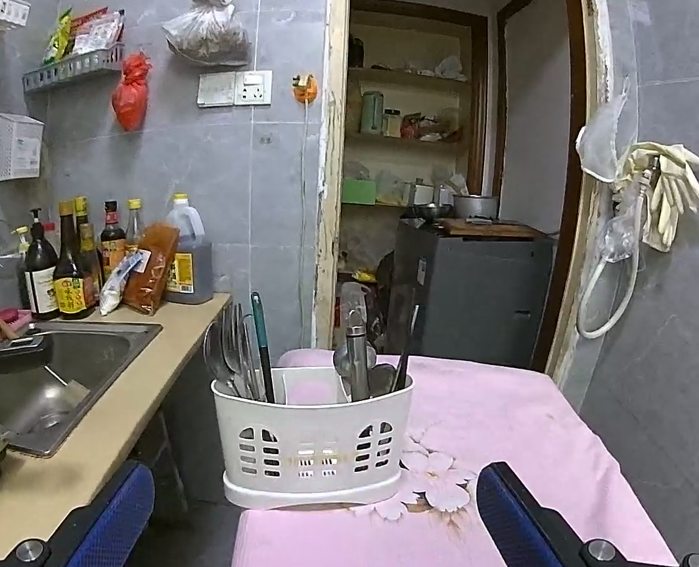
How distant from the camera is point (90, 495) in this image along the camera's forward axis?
0.308m

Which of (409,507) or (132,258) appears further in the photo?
(132,258)

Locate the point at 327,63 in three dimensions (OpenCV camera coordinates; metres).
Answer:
(-0.040, -0.519, 0.843)

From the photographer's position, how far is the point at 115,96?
75.3 cm

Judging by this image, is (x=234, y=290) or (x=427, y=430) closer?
(x=427, y=430)

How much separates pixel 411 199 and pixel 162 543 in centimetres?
193.6

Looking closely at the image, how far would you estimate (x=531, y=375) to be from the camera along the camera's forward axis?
0.671 metres

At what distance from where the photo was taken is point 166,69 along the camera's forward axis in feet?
2.656

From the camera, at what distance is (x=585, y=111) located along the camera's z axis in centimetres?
92.8

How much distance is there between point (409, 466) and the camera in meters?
0.430

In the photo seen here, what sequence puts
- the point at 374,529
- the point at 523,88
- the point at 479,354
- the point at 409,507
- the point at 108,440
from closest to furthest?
the point at 374,529 → the point at 409,507 → the point at 108,440 → the point at 479,354 → the point at 523,88

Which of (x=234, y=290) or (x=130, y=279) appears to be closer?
(x=130, y=279)

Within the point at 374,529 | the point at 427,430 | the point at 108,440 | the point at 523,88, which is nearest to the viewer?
the point at 374,529

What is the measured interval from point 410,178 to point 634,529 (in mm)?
2120

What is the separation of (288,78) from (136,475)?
0.927m

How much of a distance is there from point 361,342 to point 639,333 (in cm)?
91.2

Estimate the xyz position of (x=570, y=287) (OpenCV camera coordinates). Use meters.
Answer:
(0.636, -0.011, 1.044)

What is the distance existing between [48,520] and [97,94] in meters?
0.971

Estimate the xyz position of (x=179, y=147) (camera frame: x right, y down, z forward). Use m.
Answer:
(-0.392, -0.339, 0.868)

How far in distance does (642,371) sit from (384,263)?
4.309 feet

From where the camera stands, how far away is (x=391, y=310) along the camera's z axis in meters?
1.849

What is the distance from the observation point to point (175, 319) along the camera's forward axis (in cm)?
78.2

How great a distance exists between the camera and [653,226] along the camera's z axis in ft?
2.486
